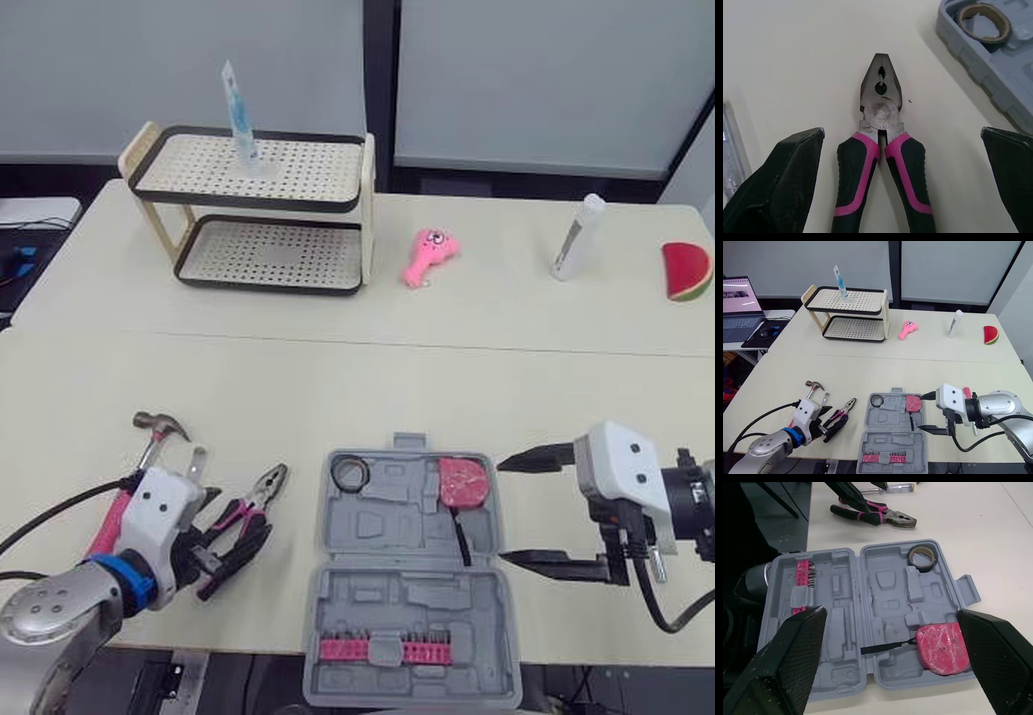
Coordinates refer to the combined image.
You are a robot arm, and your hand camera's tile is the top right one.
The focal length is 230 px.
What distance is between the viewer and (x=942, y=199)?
0.420 feet

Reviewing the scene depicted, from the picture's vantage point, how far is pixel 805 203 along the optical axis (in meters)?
0.079

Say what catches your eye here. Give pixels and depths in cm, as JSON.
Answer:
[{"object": "pliers", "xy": [899, 152], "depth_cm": 12.1}]

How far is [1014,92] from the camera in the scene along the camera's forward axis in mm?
136

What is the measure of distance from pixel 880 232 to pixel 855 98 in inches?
3.18

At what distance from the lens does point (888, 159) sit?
12.4 cm

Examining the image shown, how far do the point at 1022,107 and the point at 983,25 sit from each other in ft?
0.247

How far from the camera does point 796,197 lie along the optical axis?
0.230 ft

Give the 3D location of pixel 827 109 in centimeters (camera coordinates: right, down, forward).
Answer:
(-3.2, -0.5, 14.7)

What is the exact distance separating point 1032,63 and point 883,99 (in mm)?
118

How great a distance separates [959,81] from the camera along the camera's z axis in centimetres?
16.3

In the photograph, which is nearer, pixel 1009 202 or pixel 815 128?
pixel 1009 202

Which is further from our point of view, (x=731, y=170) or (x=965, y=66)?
(x=965, y=66)

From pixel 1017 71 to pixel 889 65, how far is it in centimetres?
9.4

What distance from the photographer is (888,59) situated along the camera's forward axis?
149 millimetres

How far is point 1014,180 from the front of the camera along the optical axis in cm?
7.6

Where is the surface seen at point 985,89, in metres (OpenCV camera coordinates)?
(0.077, -0.019, 0.161)

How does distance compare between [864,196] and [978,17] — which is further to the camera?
[978,17]
